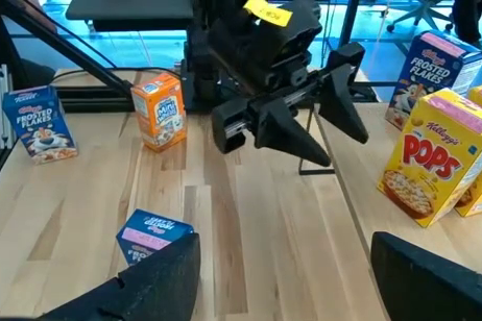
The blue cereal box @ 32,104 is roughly 7.7 cm across.
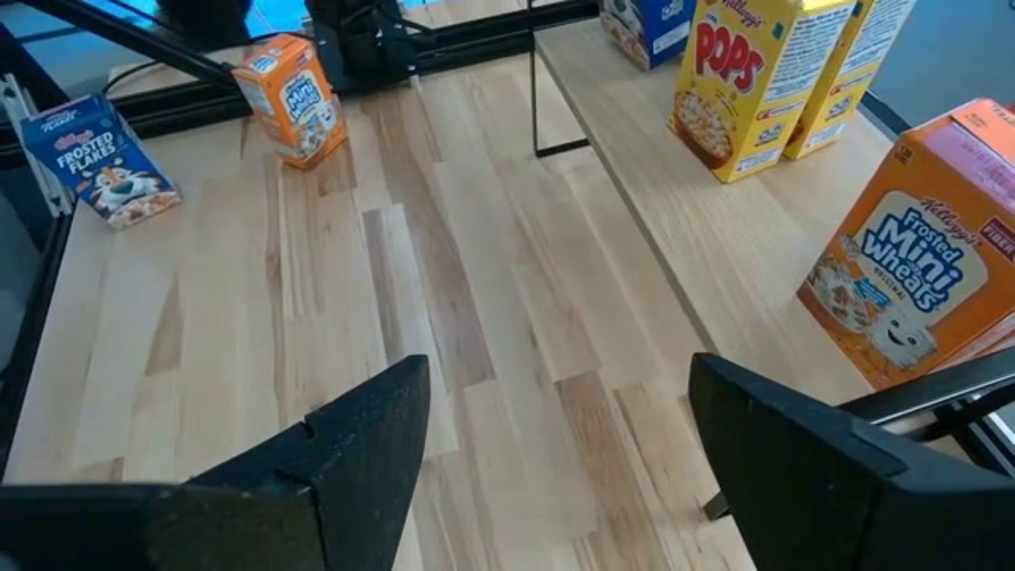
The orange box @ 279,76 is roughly 8.4 cm across.
